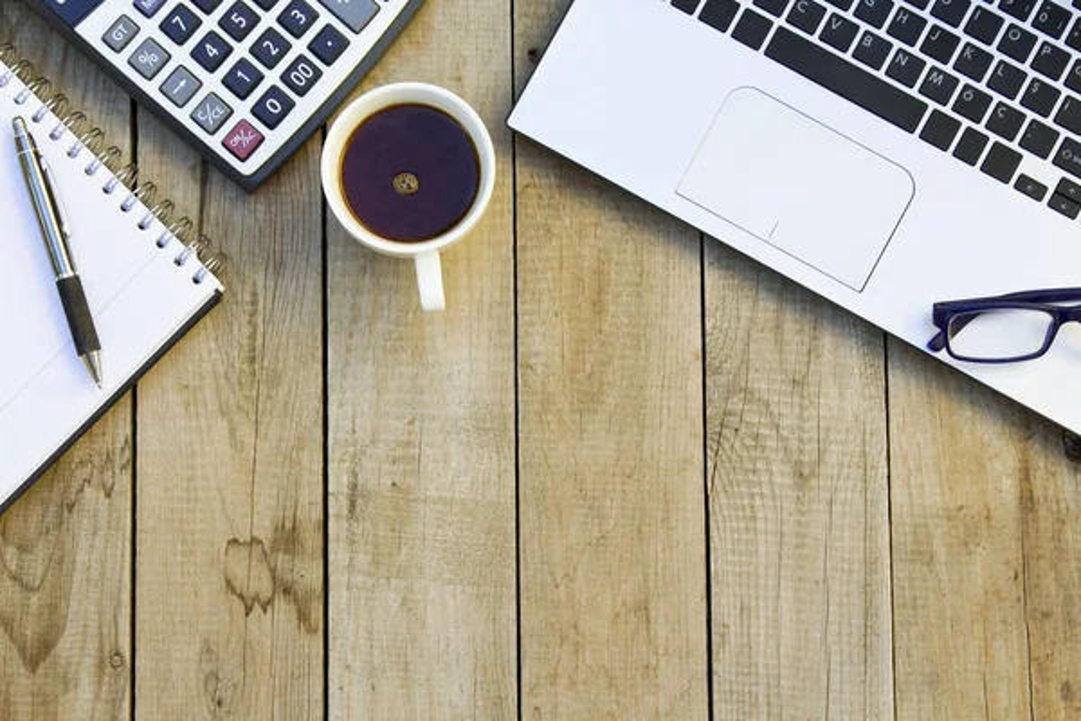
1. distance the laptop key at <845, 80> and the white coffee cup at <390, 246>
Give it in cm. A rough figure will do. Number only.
24
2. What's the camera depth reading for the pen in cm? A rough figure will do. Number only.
87
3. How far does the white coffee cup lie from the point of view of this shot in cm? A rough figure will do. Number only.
83
